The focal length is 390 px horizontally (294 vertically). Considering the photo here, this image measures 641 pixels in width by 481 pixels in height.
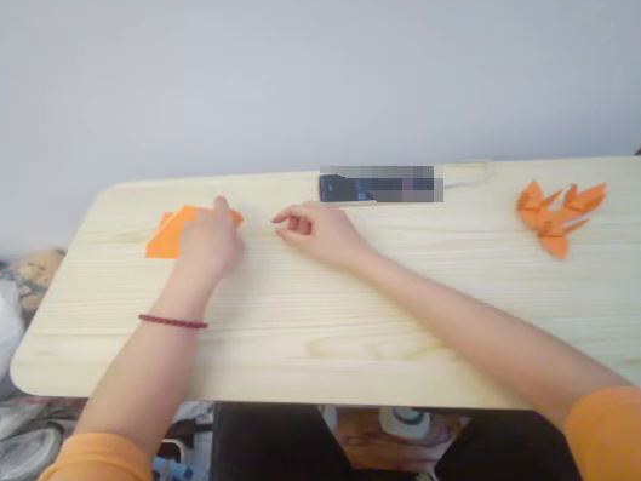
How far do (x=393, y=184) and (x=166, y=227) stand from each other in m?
0.291

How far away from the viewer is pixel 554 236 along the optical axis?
451 mm

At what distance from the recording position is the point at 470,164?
0.546 metres

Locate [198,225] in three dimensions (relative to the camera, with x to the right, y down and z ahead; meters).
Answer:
(-0.125, -0.020, 0.386)

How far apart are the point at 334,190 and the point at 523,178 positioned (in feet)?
0.744

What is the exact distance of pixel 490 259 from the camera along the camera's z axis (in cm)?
42.7

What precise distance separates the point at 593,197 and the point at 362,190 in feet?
0.818

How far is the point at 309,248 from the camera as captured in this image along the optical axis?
1.376 ft

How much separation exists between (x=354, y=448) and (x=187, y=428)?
38.9 cm

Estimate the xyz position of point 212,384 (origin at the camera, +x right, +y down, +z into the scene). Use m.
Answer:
(-0.096, 0.172, 0.319)

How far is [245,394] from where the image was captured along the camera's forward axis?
0.313m

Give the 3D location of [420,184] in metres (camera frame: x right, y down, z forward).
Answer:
(0.114, -0.085, 0.488)

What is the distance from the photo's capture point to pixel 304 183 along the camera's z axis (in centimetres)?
53.1

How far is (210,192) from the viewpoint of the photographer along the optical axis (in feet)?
1.737

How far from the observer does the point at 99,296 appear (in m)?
0.406

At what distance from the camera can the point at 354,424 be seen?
35.07 inches
